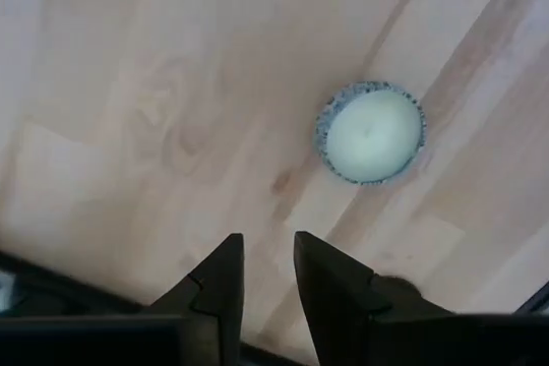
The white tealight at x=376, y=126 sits 11cm from the gripper's fingertips.
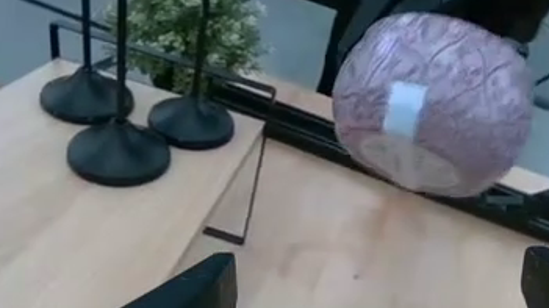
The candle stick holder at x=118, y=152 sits 28cm from the gripper's fingertips.
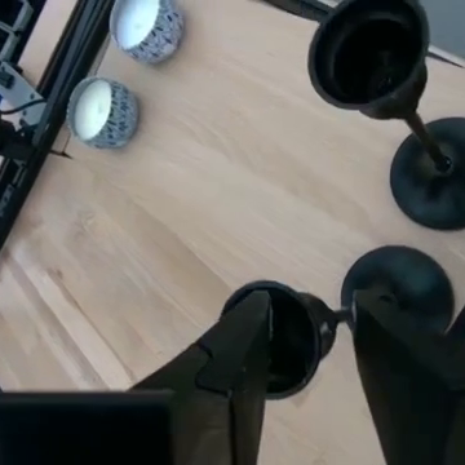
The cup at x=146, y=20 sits 33cm from the gripper's fingertips.
